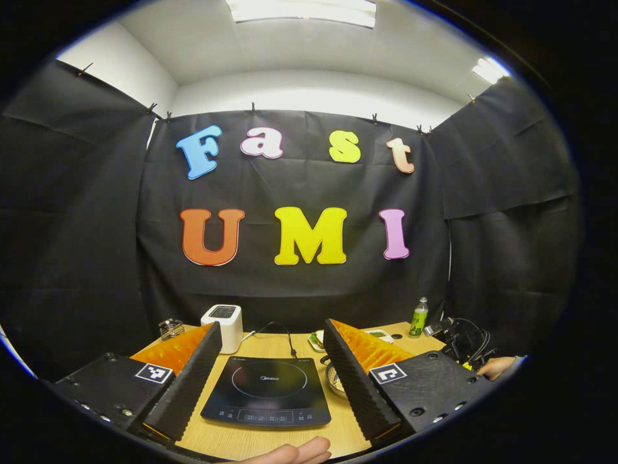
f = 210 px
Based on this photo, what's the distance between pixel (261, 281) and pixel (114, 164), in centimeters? Roughly 94.5cm
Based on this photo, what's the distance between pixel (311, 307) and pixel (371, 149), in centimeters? Roughly 106.0cm
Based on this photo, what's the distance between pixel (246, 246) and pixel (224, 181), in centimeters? Roughly 38.7cm
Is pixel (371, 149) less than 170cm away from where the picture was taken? Yes
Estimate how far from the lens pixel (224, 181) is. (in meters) Roughly 0.928m
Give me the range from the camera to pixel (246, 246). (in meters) Roughly 0.908m
